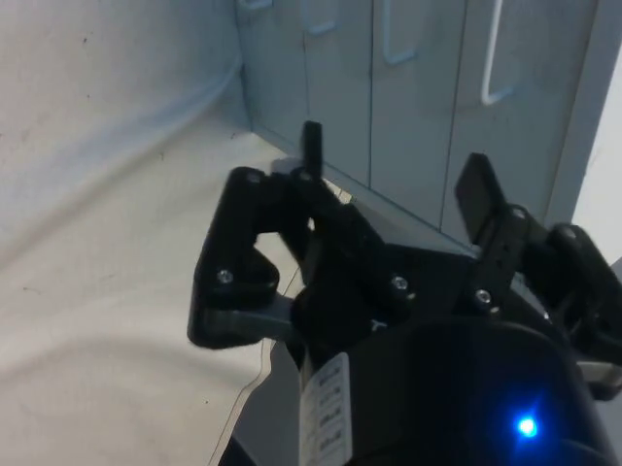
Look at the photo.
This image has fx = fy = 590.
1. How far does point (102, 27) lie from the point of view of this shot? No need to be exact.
about 18 in
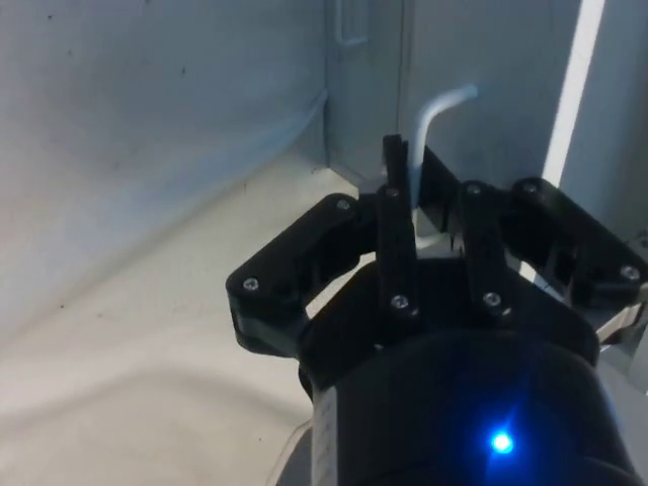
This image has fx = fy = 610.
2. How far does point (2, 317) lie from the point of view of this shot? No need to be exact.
about 19 in
